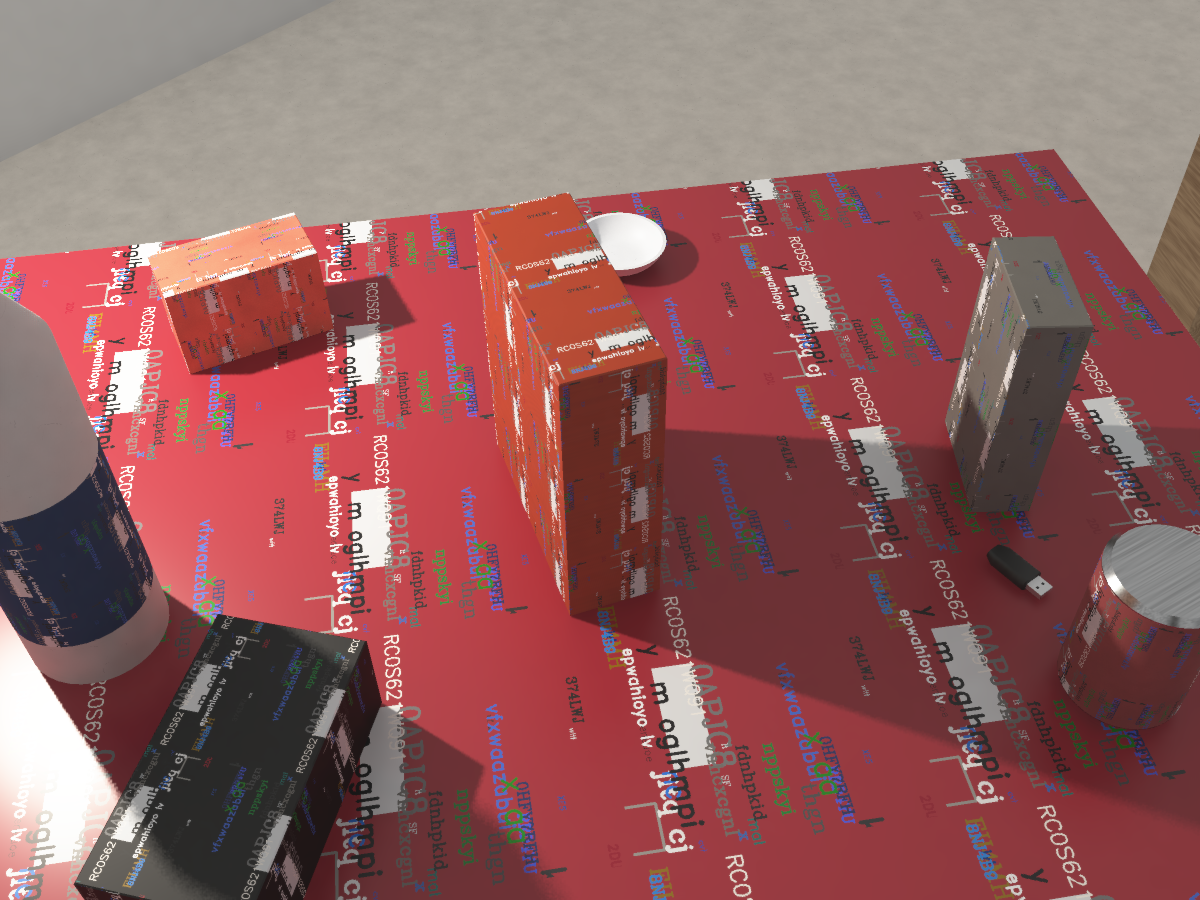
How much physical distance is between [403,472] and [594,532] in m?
0.20

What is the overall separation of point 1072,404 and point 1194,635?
300mm

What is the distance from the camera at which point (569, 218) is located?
0.77 meters

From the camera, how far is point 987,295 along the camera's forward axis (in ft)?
2.72

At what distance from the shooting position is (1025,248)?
80.7cm

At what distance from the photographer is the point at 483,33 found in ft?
10.74

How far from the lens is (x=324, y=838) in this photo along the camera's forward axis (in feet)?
2.33

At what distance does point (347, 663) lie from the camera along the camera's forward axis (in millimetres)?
718

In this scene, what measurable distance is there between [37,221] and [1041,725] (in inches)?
100.40

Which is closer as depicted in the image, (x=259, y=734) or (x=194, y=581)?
(x=259, y=734)

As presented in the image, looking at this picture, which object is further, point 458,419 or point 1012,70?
point 1012,70

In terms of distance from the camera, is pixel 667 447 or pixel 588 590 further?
pixel 667 447

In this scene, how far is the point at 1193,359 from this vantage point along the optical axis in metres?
0.98

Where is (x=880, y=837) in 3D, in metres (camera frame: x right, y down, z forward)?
(0.158, 0.218, 0.711)

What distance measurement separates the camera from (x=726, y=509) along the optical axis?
2.891ft

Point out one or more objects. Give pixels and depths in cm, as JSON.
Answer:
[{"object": "can", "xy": [1136, 629], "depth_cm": 69.3}, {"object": "bowl", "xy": [628, 241], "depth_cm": 108.7}]

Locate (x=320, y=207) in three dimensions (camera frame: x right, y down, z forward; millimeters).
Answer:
(-608, -528, 2751)

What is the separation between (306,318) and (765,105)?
2.23m
